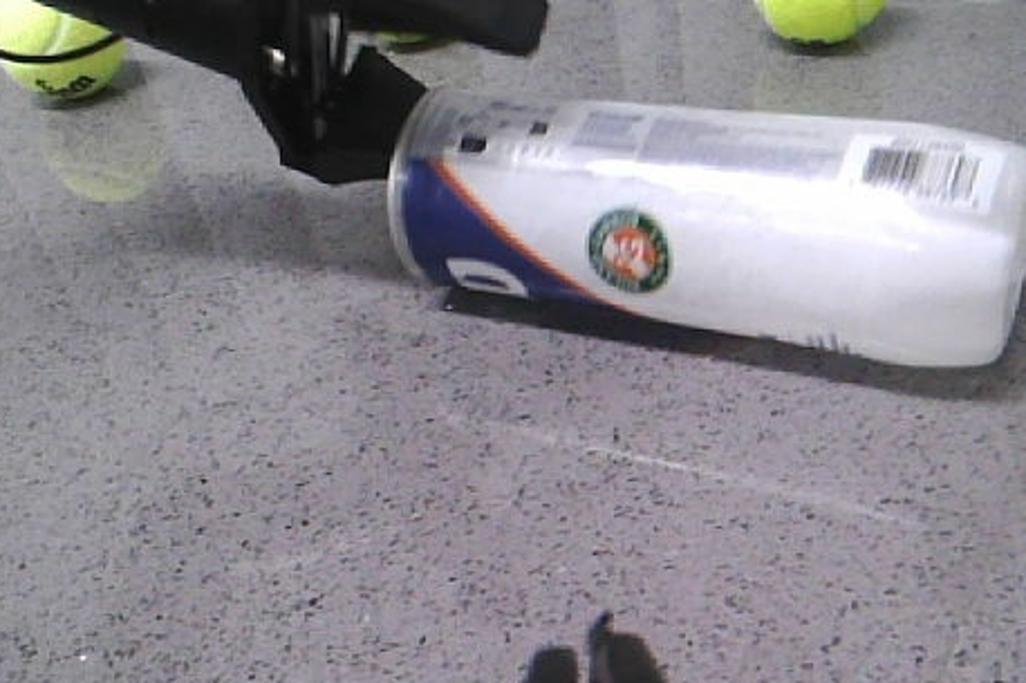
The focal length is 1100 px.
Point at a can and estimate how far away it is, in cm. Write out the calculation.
Pixel: (863, 236)
Endpoints: (691, 324), (727, 112)
Size in pixels = sqrt((727 - 691)^2 + (324 - 112)^2) = 215 px
True size ≈ 6.9 cm
Depth = focal length * true size / size in pixels = 1100 * 6.9 / 215 = 35.3 cm
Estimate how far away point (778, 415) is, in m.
0.35
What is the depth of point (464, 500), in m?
0.34
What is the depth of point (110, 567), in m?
0.34
